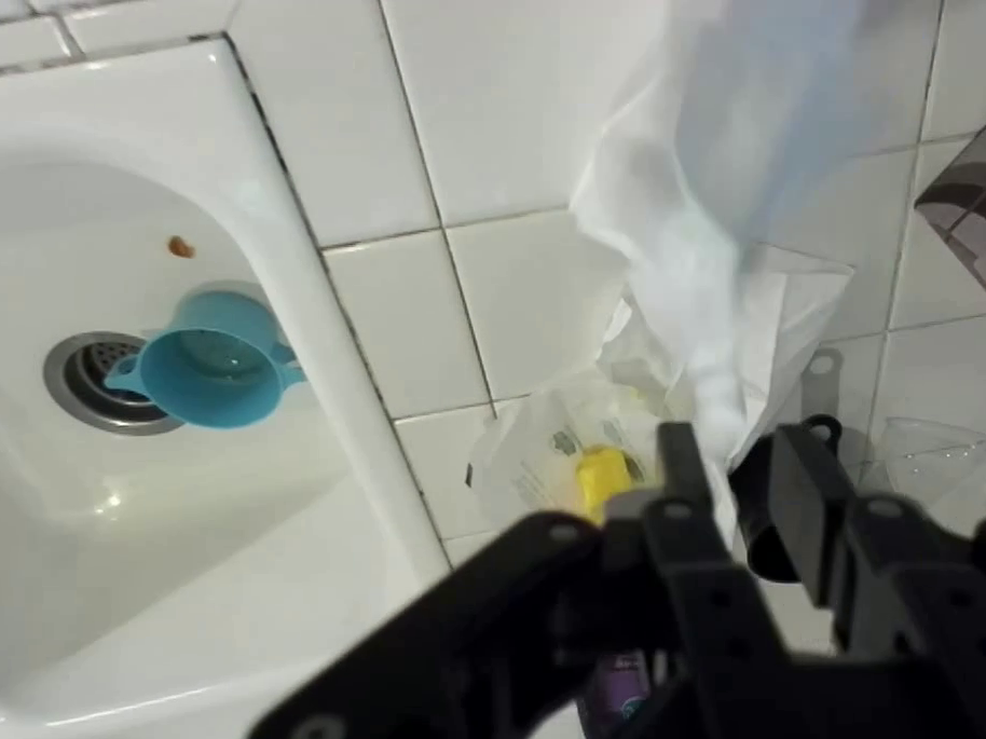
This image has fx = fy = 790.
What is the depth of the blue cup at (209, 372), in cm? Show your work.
Actual size ≈ 9.2 cm
Endpoints: (168, 327), (255, 422)
Apparent size = √((255 - 168)² + (422 - 327)²) = 129 px
Distance = focal length × actual size / apparent size = 790 × 9.2 / 129 = 56.3 cm
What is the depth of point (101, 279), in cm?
58.8
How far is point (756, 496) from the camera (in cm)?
46.2
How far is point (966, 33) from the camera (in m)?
0.334
